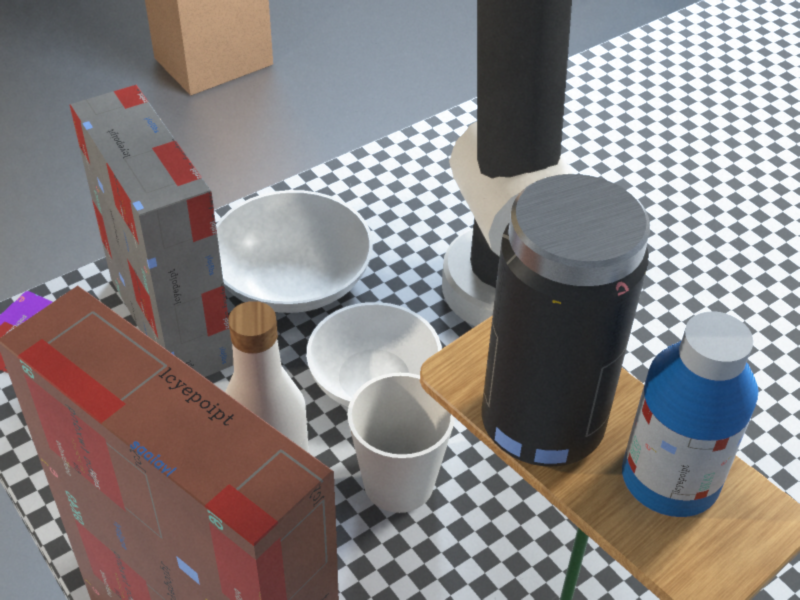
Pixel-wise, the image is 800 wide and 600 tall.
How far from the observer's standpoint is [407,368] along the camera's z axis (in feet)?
3.208

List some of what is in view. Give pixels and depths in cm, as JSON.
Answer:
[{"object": "jar", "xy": [562, 316], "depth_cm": 48.8}, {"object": "bowl", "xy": [293, 250], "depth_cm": 107.7}]

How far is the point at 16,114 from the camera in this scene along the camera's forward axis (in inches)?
87.71

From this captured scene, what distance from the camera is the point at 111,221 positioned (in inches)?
36.60

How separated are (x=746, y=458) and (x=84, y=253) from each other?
1351 millimetres

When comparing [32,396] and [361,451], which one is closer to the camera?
[32,396]

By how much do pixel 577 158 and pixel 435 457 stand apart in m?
0.481

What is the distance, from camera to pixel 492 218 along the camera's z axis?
909 mm

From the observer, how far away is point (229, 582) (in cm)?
57.8

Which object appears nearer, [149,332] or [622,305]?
[622,305]

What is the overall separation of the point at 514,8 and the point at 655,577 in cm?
42.9

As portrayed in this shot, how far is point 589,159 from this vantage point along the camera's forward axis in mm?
1189

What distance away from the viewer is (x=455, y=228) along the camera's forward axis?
1.110 m

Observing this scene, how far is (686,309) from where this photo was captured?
1.040 metres

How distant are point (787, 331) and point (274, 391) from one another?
20.62 inches

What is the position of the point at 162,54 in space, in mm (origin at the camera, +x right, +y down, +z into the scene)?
(-494, -511, 2314)

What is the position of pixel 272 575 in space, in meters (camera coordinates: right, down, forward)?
(-0.064, 0.138, 0.556)

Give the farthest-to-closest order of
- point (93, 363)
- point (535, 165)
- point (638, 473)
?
point (535, 165), point (93, 363), point (638, 473)
